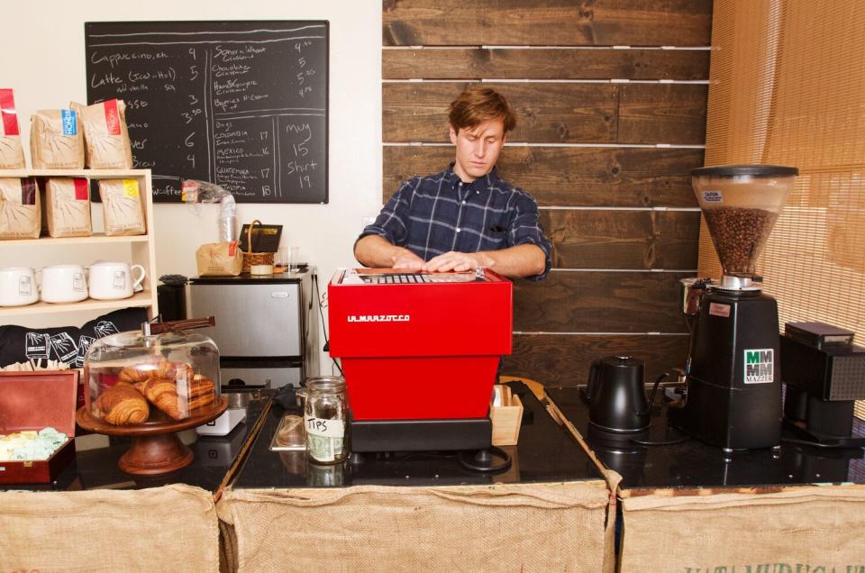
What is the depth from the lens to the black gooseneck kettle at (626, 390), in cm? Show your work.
Opposite edges: (622, 355), (622, 434)
Actual span across the line of sight: about 17.7 cm
Span in the image = 434 - 355 = 79 px
Focal length: about 600 px
Depth = focal length * actual span / span in the image = 600 * 17.7 / 79 = 134.4 cm
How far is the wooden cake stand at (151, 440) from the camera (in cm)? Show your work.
Opposite edges: (75, 418), (228, 406)
Actual span across the line of sight: about 30.1 cm
Span in the image = sqrt((228 - 75)^2 + (418 - 406)^2) = 153 px
Depth = focal length * actual span / span in the image = 600 * 30.1 / 153 = 118.0 cm
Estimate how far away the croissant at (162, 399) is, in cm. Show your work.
Opposite edges: (146, 383), (186, 415)
Actual span across the line of sight: about 9.8 cm
Span in the image = sqrt((186 - 146)^2 + (415 - 383)^2) = 51 px
Depth = focal length * actual span / span in the image = 600 * 9.8 / 51 = 115.3 cm
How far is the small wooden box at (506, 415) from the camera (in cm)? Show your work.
Opposite edges: (507, 384), (500, 447)
Actual span across the line of sight: about 13.1 cm
Span in the image = sqrt((507 - 500)^2 + (447 - 384)^2) = 63 px
Depth = focal length * actual span / span in the image = 600 * 13.1 / 63 = 124.8 cm
